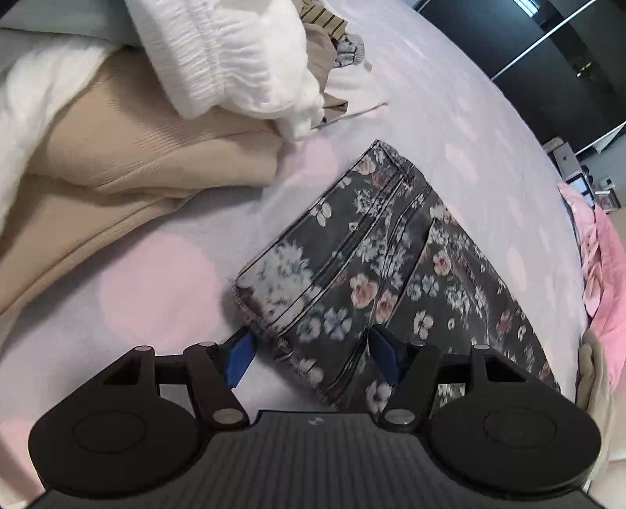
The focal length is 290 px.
Operator: How much farther than the spot at (132, 197) is the spot at (344, 17) from the camera?
Robot: around 0.229 metres
Operator: Tell me the distance from the viewpoint to the spot at (110, 324).
Robot: around 0.113 metres
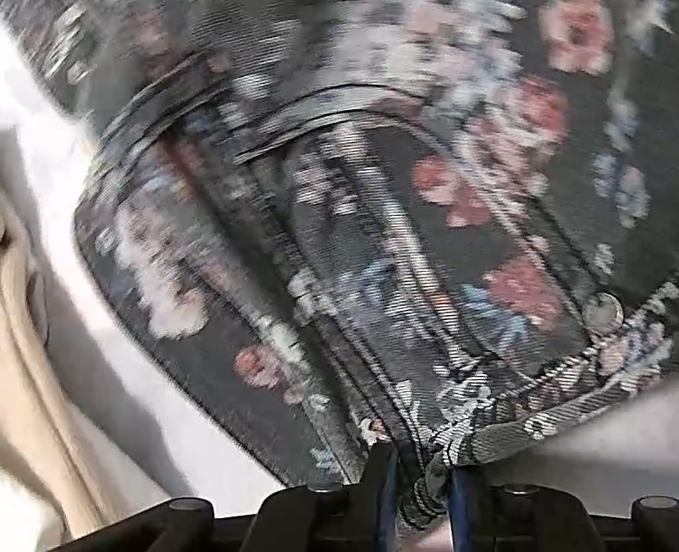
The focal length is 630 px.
Operator: How much farther than the spot at (169, 145) is the spot at (68, 329) from the camera?
Robot: around 0.065 metres
Operator: Tell me the distance from the viewpoint to the spot at (624, 543).
Robot: around 0.080 metres
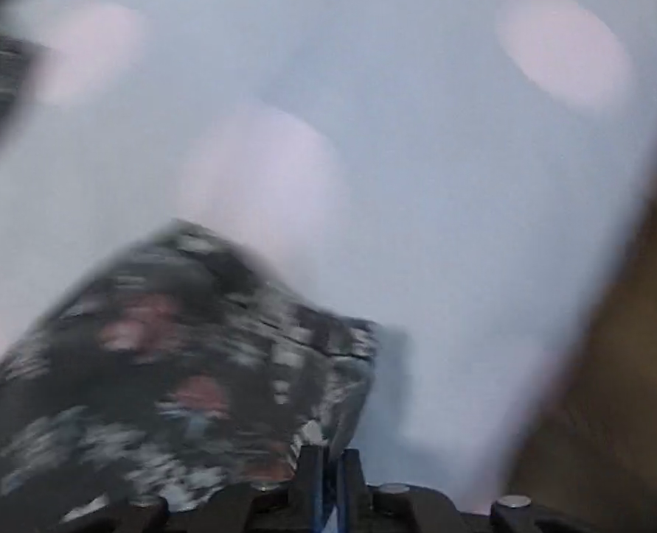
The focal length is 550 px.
Operator: How much farther than the spot at (544, 181) is the spot at (221, 27) from the camera?
Robot: around 0.041 metres
Operator: Tell me the distance from the viewpoint to the spot at (469, 304).
Robot: around 0.200 metres
